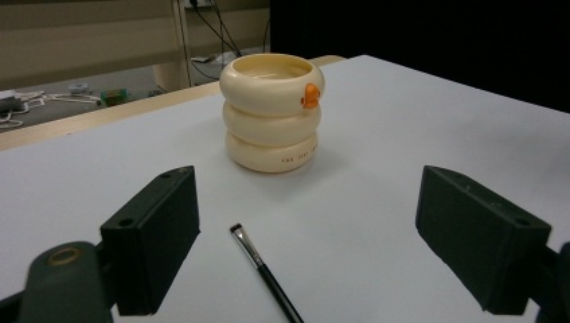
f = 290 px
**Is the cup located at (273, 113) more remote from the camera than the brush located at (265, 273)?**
yes

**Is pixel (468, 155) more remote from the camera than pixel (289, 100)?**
yes

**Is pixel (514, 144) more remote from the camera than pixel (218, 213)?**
yes

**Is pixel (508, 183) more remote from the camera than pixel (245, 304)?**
yes

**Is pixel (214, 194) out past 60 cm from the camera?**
no

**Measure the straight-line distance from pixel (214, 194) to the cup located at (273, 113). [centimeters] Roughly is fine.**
9

